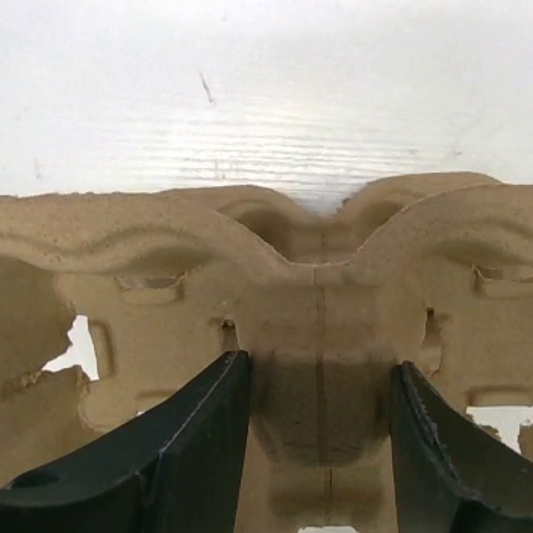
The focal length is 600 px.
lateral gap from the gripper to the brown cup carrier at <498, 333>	5.2 centimeters to the right.
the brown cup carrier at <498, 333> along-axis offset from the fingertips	2.4 centimeters.
